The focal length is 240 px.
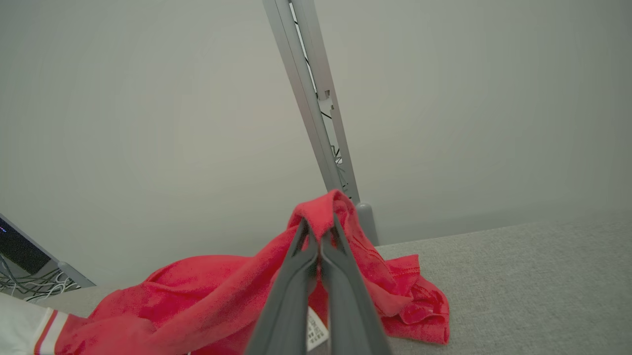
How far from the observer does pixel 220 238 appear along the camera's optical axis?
678 mm

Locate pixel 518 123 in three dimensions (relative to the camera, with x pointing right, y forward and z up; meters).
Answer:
(0.343, 0.403, 0.126)

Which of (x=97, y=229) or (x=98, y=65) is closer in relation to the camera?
(x=98, y=65)

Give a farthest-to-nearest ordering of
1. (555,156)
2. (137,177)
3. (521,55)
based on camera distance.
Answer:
(137,177)
(555,156)
(521,55)

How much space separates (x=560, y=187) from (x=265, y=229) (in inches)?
25.04

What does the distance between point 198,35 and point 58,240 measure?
794 mm

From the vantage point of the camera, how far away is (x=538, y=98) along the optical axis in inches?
14.83

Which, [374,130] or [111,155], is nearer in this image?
[374,130]

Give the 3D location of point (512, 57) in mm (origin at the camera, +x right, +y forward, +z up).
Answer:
(295, 352, 209)

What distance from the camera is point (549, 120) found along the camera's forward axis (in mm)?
392

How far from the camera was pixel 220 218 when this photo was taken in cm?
63.3

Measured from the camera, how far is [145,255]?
2.521 feet

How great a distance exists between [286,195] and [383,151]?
9.15 inches

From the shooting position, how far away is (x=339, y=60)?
1.288 ft

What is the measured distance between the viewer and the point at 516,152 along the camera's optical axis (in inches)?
16.98

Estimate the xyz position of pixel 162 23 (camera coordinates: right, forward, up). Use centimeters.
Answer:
(-25.0, 39.0, 28.6)

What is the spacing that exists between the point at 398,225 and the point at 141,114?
1.976 feet

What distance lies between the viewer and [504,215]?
51.3cm

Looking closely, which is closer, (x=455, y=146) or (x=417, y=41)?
(x=417, y=41)

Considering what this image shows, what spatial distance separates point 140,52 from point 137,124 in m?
0.150

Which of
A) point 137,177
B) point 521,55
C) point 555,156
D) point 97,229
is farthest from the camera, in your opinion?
point 97,229

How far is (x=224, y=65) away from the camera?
16.38 inches

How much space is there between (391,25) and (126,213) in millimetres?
763
